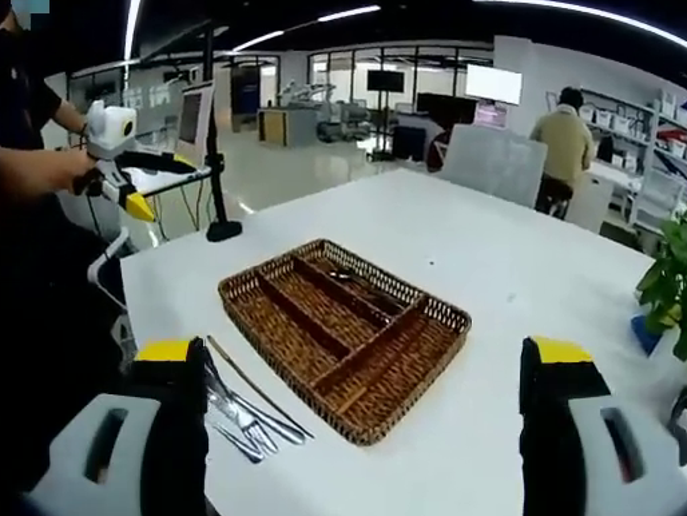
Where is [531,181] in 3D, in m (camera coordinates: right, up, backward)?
(0.765, 0.292, -0.935)

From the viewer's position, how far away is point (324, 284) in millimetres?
509

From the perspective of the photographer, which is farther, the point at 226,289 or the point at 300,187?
the point at 300,187

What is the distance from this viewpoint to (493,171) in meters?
1.039

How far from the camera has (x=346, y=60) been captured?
16.908 feet

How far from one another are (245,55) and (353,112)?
2.895m

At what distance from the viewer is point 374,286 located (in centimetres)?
53.4

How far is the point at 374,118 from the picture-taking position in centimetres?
527.0

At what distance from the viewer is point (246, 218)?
31.22 inches

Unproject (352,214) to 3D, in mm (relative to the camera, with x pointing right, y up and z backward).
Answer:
(26, 131, -842)

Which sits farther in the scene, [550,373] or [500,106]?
[500,106]

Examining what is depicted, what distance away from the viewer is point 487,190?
1.073 metres

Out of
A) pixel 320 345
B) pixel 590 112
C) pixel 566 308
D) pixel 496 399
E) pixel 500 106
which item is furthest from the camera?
pixel 590 112

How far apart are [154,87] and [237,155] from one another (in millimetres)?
2895

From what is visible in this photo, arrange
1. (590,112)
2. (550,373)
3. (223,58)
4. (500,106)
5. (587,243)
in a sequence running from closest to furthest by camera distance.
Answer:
(550,373) < (587,243) < (500,106) < (590,112) < (223,58)

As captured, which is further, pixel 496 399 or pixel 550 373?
pixel 496 399

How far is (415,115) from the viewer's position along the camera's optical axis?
13.474ft

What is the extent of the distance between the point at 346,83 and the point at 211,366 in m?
6.443

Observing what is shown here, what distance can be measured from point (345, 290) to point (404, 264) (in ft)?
0.677

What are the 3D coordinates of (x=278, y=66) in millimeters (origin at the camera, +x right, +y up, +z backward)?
(-1527, 4226, -5137)

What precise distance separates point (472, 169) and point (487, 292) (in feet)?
2.560

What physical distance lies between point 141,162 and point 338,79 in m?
6.380

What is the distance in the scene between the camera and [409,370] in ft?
1.223
